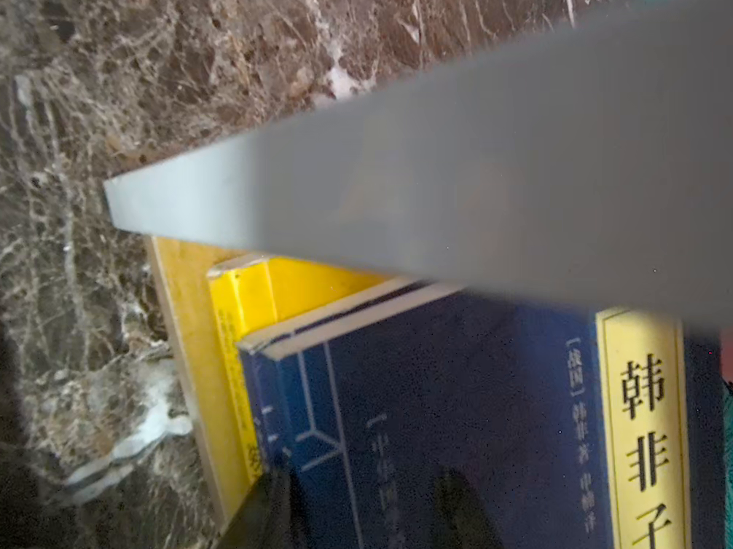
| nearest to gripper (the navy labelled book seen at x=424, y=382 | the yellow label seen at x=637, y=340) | the navy labelled book |
